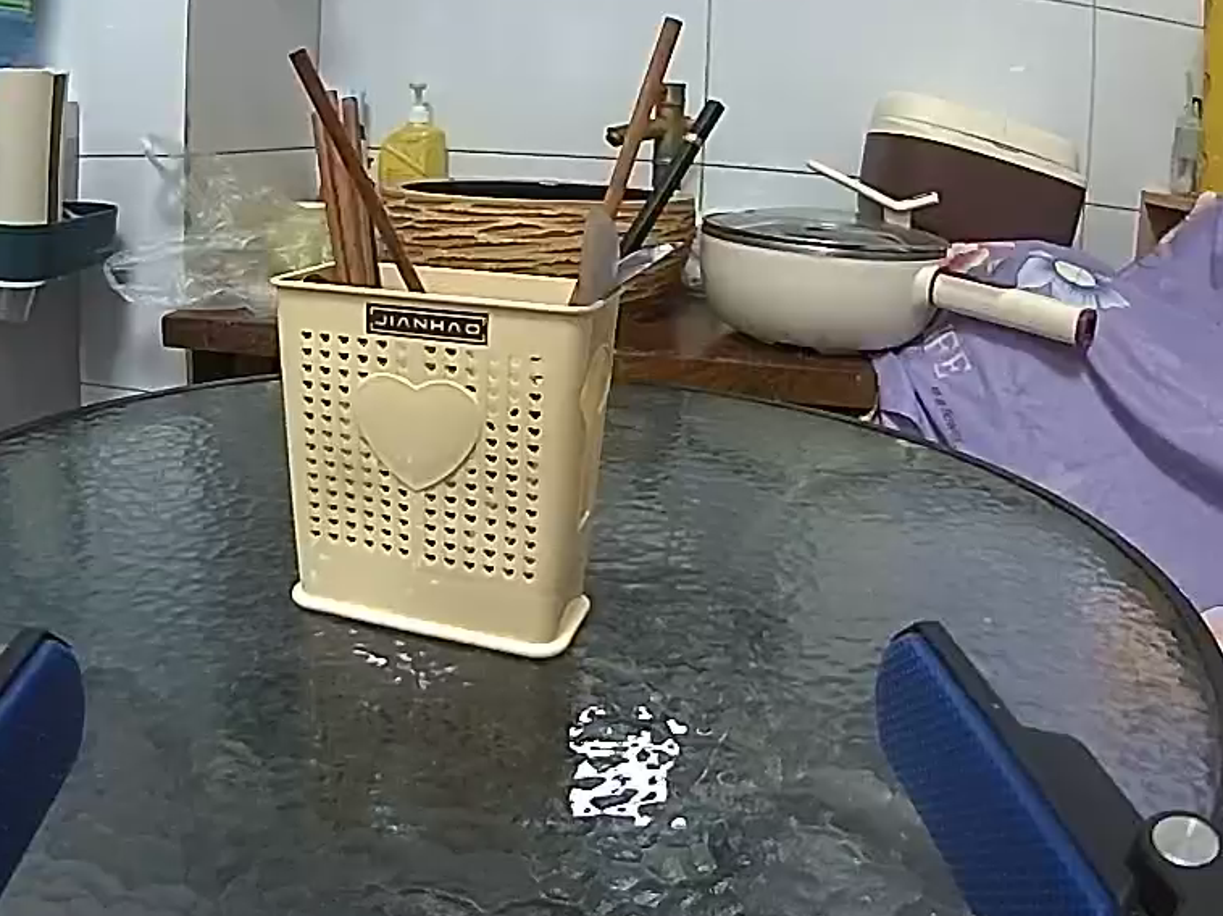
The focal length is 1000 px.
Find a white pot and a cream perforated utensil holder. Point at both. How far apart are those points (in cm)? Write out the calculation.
White pot: pixel (815, 279), depth ≈ 95.6 cm
Cream perforated utensil holder: pixel (447, 457), depth ≈ 41.0 cm
Difference in the image plane ≈ 37.0 cm
Depth difference = 95.6 − 41.0 = 54.6 cm
Distance = √(difference in the image plane² + depth difference²) = √(37.0² + 54.6²) = 66.0 cm
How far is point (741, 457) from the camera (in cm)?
69.6
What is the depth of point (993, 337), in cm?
90.6
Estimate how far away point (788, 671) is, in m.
0.41
